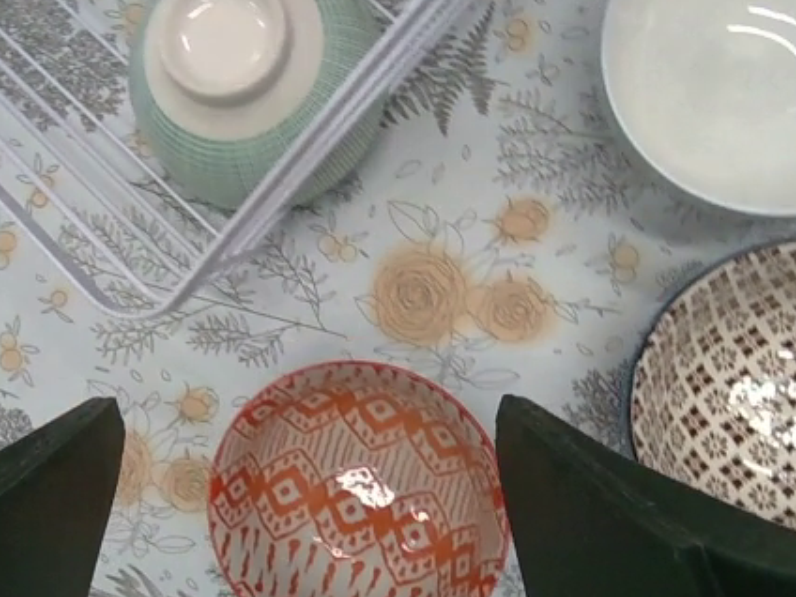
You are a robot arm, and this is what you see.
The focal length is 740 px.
Does the green-rimmed bowl located at <244, 47> lie on the left-hand or right-hand side of the gripper?
[A] right
[B] left
Answer:
[B]
How far in front of the end effector tip, along its axis, is the green-rimmed bowl located at <244, 47>?
[A] 29.9 cm
[B] 16.2 cm
Answer:
[B]
Which side would I find the rack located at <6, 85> on relative to my fingers, left or right?
[A] left
[B] right
Answer:
[A]
How far should you strafe to line up with the brown patterned bowl located at <774, 374>?
[A] 17.8 cm to the right
[B] 17.8 cm to the left
Answer:
[A]
How far in front of the tool tip does the rack sit along the gripper's pointing direction, ignoring sideways offset?
[A] 36.4 cm
[B] 25.2 cm
[C] 76.0 cm
[D] 52.6 cm
Answer:
[B]
Left or right of the claw is the white bowl located at <757, 32>?
[A] right
[B] left
Answer:
[A]
What's the fingertip-to-target distance if the target is the red patterned bowl located at <361, 526>?
[A] 9.6 cm
[B] 19.4 cm
Answer:
[B]
